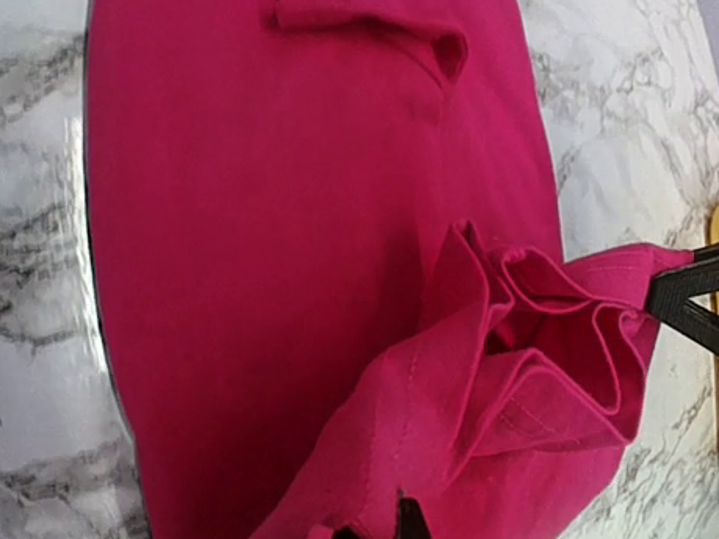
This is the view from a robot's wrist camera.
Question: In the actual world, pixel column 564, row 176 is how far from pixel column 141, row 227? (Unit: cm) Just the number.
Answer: 22.8

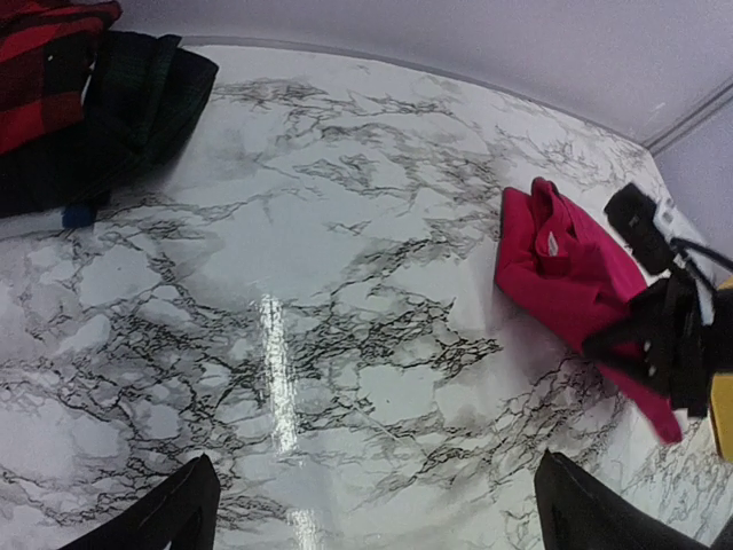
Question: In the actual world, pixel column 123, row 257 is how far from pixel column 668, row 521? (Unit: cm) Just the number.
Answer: 61.4

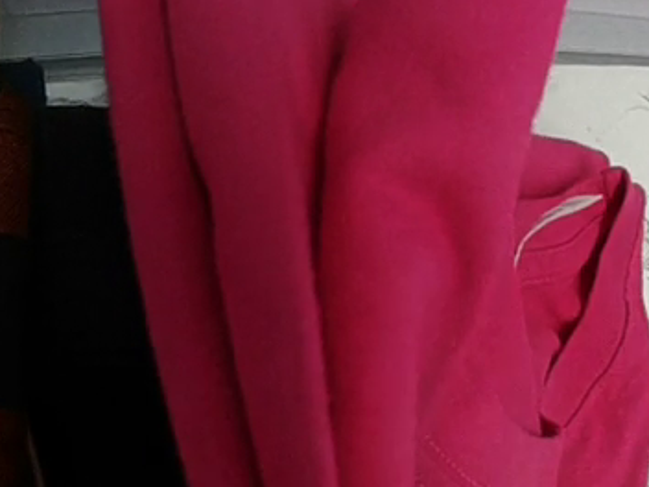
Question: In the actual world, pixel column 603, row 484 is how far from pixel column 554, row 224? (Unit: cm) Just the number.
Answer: 9.9

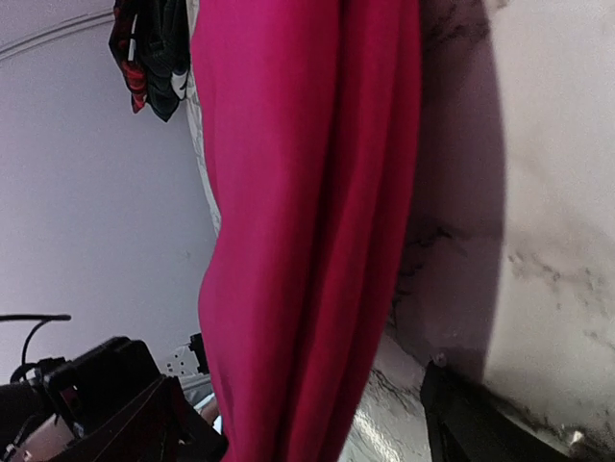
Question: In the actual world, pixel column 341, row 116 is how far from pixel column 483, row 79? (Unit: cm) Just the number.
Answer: 3.0

